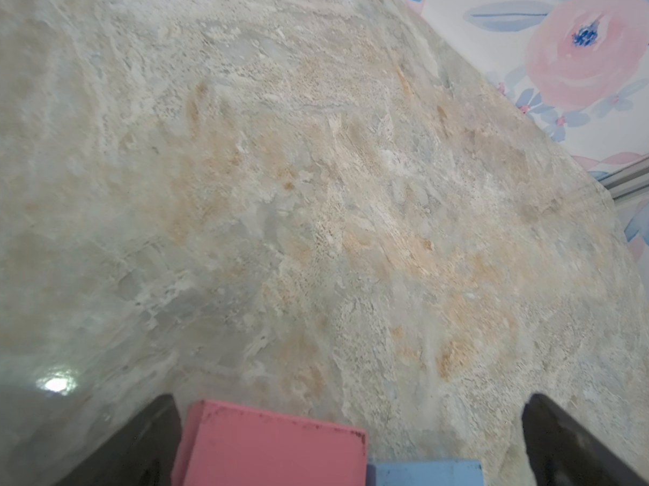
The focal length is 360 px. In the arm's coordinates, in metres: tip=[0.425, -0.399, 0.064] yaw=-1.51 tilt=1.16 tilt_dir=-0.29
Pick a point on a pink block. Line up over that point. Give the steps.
Pink block: pixel (259, 462)
Where the gripper would land: (290, 415)
Gap right in the image: about -0.009 m
Gap up in the image: about -0.012 m
Image right, in the arm's axes = (cos(yaw), sin(yaw)) = (cos(-1.51), sin(-1.51)) = (0.061, -0.998)
Image up, in the arm's axes = (-sin(yaw), cos(yaw)) = (0.998, 0.061)
Move = gap right * image right + gap up * image up = -0.009 * (0.061, -0.998) + (-0.012) * (0.998, 0.061) = (-0.013, 0.008) m
New position = tip + move = (0.425, -0.399) + (-0.013, 0.008) = (0.412, -0.391) m
Length of the move = sqrt((-0.013)^2 + 0.008^2) = 0.015 m
Already lined up (within 0.02 m)? 0.015 < 0.02, so yes
